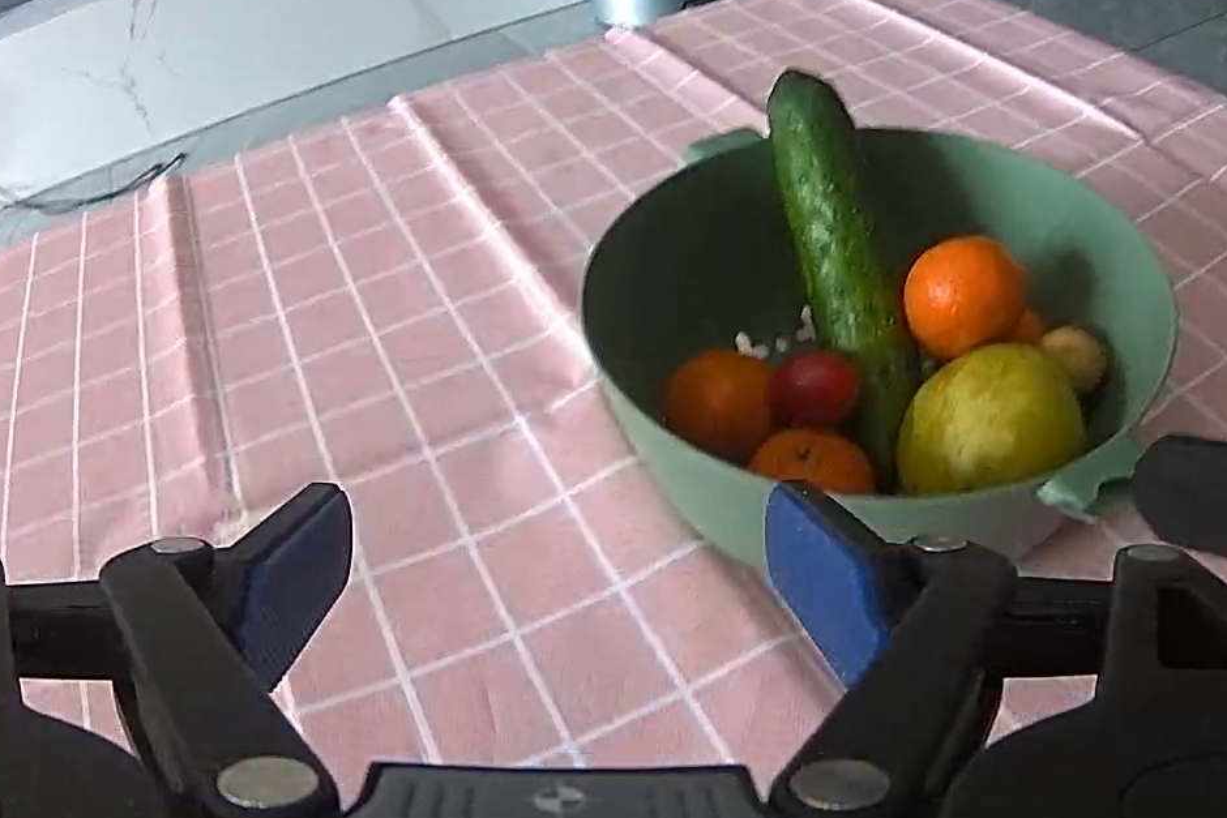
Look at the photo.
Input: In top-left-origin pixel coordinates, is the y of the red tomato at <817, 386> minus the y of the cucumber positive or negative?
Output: positive
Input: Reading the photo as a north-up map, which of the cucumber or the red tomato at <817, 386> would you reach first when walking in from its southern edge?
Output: the red tomato
